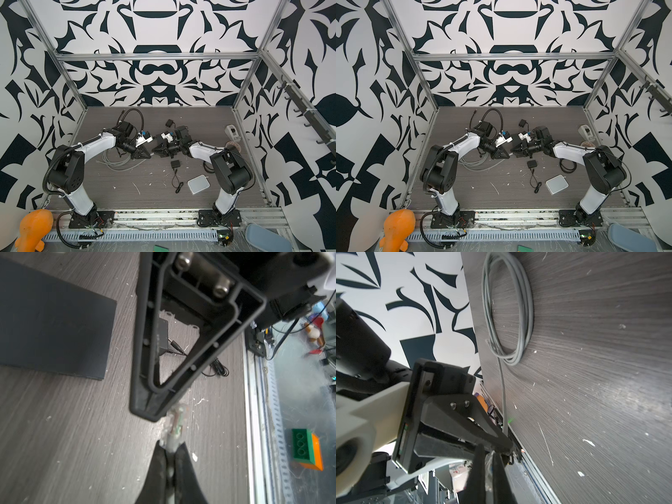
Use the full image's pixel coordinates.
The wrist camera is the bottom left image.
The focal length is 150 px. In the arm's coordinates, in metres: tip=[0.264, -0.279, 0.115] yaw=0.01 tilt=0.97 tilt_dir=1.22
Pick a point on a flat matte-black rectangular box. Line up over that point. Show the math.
Flat matte-black rectangular box: at (29, 323)
Where the gripper would land: (126, 443)
Gap right in the picture ~ -0.113 m
Gap up in the picture ~ 0.101 m
Picture right, in the arm's axes = (cos(yaw), sin(yaw)) = (cos(0.01), sin(0.01)) = (1.000, 0.010)
Picture up, in the arm's axes = (-sin(yaw), cos(yaw)) = (-0.010, 1.000)
Move = gap right * picture right + gap up * picture up = -0.113 * (1.000, 0.010) + 0.101 * (-0.010, 1.000) = (-0.114, 0.100) m
Target = tip + move = (0.264, -0.279) + (-0.114, 0.100) = (0.150, -0.179) m
Distance to move = sqrt((-0.114)**2 + 0.100**2) = 0.152 m
Already lined up (within 0.02 m)? 0.152 >= 0.02, so no
